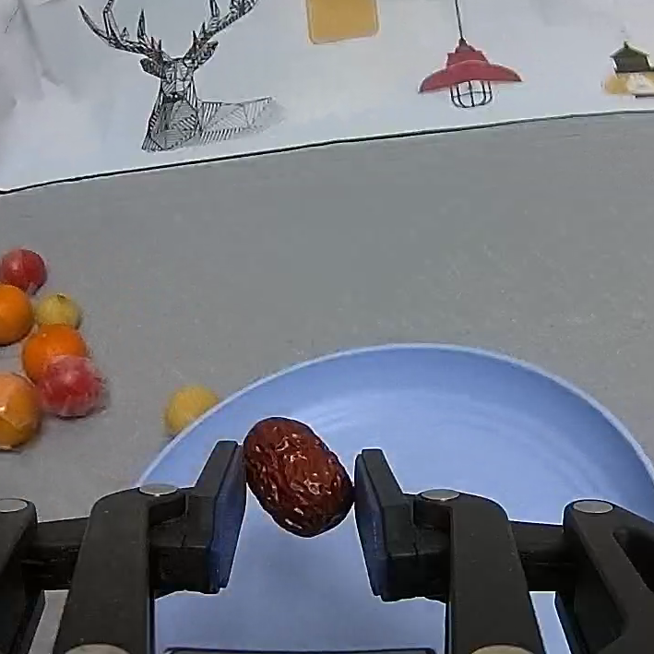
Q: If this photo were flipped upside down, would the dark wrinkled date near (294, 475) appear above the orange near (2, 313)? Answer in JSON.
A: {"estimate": "yes"}
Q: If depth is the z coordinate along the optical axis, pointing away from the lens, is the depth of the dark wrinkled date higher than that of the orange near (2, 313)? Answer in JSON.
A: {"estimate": "no"}
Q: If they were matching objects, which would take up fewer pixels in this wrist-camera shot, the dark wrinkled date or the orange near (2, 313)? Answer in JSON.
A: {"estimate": "the orange"}
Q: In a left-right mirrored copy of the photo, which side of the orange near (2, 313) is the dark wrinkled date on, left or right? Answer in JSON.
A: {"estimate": "left"}
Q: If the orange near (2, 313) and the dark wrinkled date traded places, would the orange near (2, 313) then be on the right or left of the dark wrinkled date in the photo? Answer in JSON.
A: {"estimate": "right"}
